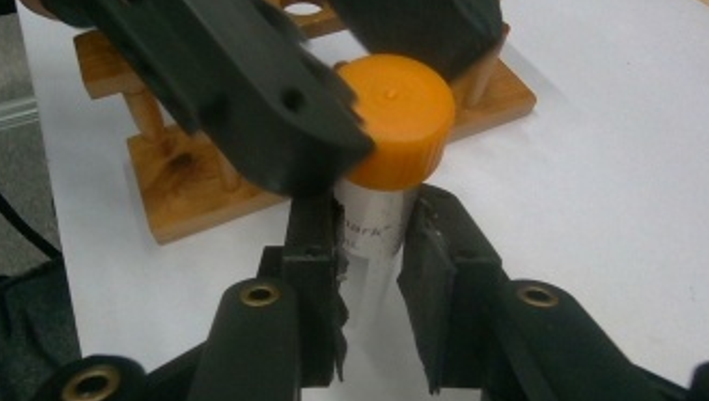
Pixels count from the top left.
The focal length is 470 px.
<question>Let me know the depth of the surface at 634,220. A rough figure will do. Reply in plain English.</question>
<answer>Roughly 0.27 m.</answer>
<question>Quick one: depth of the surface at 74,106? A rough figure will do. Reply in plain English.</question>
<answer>Maybe 0.29 m.</answer>
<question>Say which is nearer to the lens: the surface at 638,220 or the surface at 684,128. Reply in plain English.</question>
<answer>That would be the surface at 638,220.</answer>
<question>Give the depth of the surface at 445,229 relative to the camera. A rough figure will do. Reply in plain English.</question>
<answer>The depth is 0.08 m.</answer>
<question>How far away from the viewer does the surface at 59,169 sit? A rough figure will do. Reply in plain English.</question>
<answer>Its depth is about 0.26 m.</answer>
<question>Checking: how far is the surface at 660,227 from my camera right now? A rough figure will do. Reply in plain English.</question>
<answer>I'd say 0.27 m.</answer>
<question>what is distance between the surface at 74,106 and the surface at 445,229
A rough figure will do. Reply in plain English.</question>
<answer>That's roughly 0.29 m.</answer>
